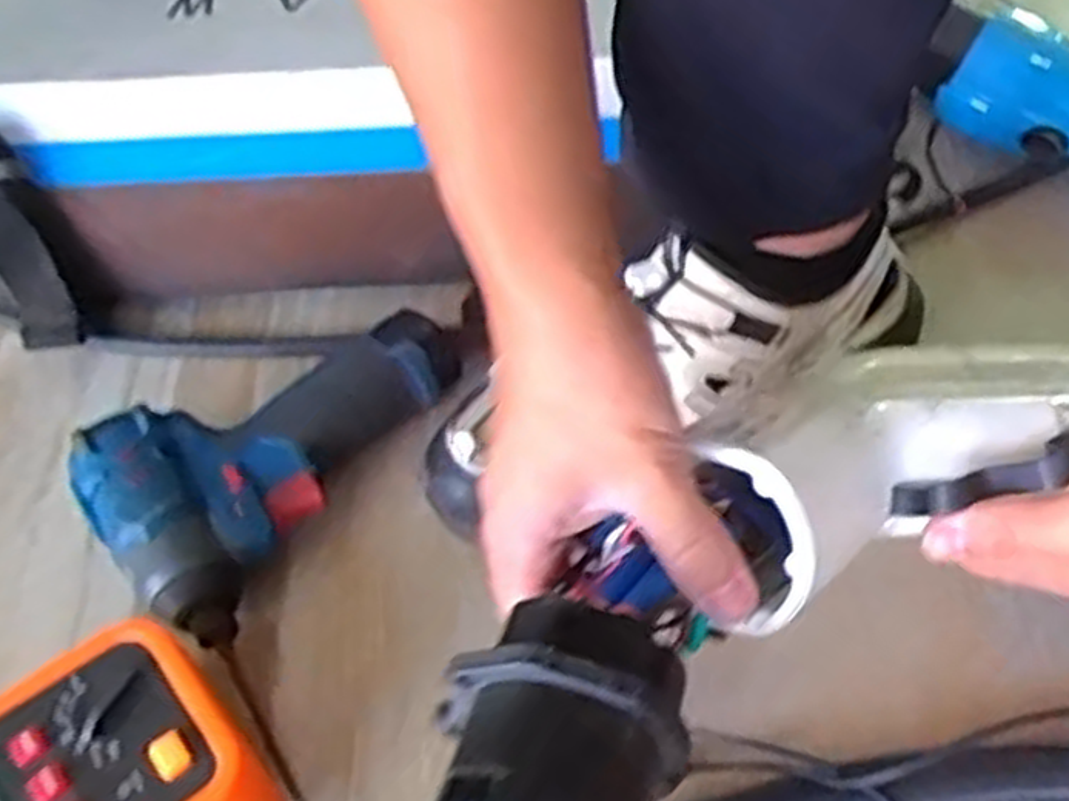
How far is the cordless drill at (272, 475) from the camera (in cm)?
55.9
